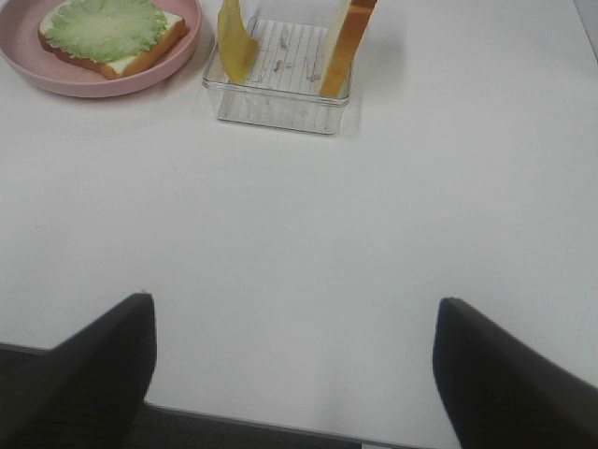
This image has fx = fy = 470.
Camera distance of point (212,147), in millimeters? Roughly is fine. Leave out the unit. 430
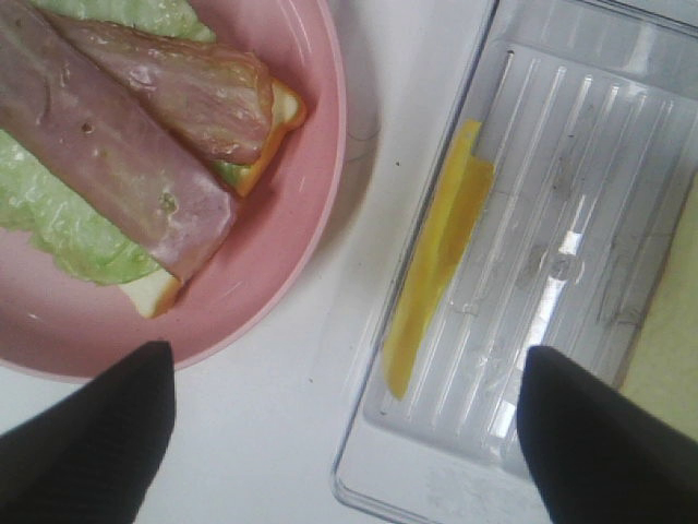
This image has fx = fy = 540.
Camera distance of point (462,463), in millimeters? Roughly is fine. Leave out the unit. 241
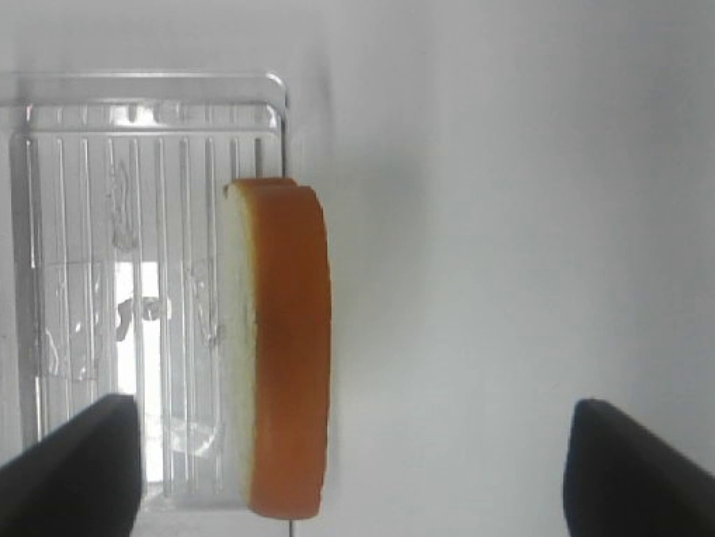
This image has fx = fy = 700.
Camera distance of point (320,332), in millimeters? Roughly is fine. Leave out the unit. 173
